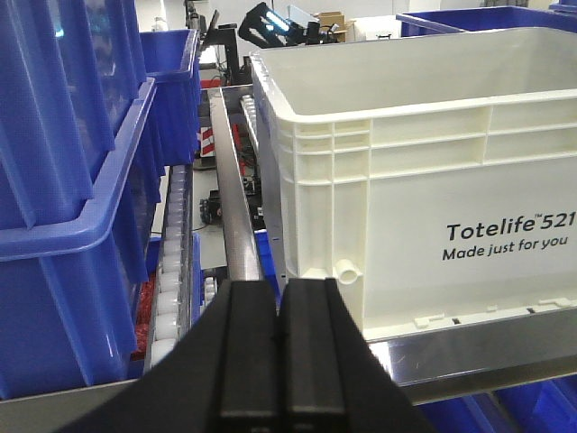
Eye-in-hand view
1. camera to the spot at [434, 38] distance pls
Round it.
58 cm
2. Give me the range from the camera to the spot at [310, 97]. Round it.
58 cm
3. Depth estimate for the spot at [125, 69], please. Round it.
55 cm
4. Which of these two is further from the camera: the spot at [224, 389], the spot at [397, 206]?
the spot at [397, 206]
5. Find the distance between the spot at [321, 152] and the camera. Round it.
31 cm
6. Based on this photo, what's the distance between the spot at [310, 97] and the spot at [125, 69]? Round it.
23 cm
